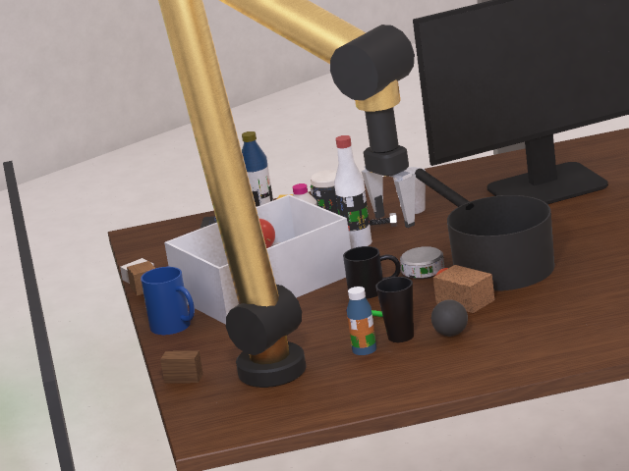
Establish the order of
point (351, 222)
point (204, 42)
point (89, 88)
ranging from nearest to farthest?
point (204, 42), point (351, 222), point (89, 88)

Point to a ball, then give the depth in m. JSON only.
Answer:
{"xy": [449, 318], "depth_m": 3.734}

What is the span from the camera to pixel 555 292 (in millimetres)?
3885

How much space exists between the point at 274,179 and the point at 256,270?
3497 mm

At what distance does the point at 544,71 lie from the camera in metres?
4.271

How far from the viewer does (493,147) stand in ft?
14.069

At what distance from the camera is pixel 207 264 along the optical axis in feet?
12.897

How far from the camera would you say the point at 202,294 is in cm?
399.1

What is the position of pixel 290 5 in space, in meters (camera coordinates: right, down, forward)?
(-0.039, -0.372, 3.341)

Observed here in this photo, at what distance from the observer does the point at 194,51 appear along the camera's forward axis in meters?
3.504

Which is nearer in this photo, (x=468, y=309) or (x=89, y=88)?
(x=468, y=309)

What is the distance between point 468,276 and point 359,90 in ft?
2.301

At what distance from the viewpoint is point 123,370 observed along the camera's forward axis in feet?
19.287

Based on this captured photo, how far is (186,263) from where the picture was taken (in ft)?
13.145

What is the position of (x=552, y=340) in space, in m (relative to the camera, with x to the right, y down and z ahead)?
(0.427, 0.187, 3.704)

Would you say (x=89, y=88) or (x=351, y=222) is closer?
(x=351, y=222)

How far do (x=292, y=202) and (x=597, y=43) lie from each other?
2.361ft

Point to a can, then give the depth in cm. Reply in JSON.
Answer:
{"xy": [422, 262], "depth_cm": 401.0}

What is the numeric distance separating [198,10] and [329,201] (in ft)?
2.837
